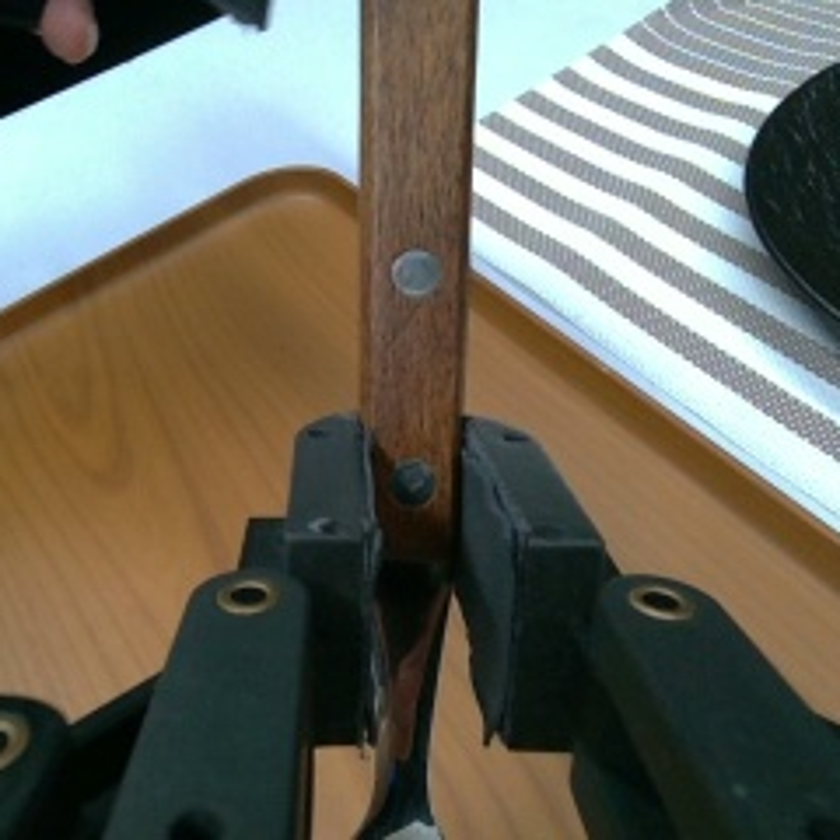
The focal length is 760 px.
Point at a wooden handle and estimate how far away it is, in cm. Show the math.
Position in the image: (425, 330)
Endpoints: (362, 281), (463, 281)
Apparent size = 463 − 362 = 101 px
True size ≈ 1.1 cm
Distance from the camera = focal length × true size ÷ apparent size = 760 × 1.1 ÷ 101 = 8.3 cm
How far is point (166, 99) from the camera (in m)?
0.447
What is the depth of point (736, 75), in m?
0.334
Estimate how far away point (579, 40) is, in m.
0.384
